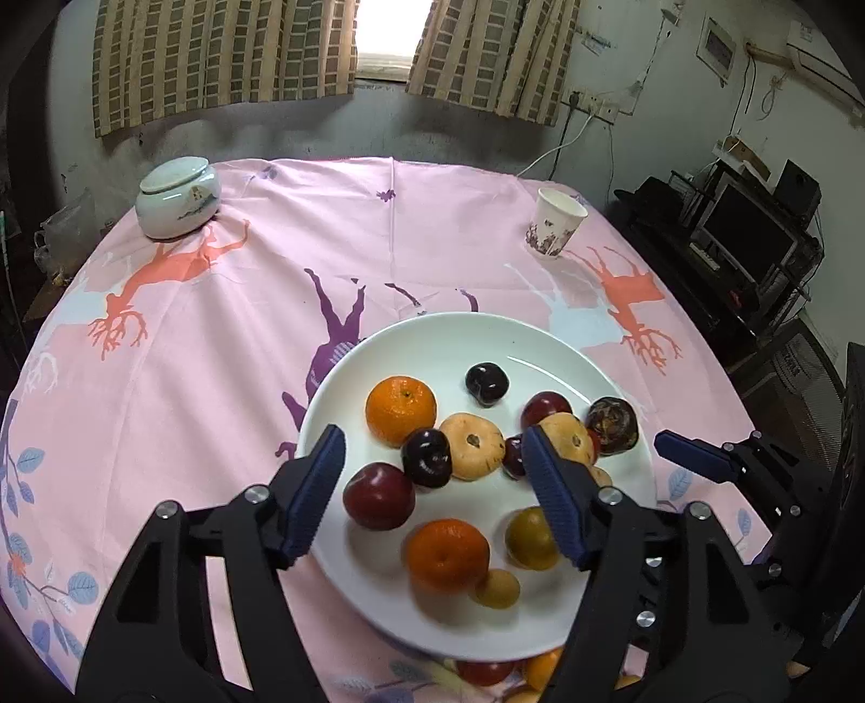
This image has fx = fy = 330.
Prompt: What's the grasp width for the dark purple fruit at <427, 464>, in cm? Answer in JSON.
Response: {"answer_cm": 2.7}

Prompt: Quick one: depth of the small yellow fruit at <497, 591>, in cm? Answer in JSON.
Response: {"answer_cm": 14.5}

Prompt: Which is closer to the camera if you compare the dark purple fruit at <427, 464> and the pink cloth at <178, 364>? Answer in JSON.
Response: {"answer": "dark purple fruit"}

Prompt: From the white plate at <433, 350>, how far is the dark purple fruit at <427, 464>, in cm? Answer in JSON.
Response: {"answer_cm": 10.8}

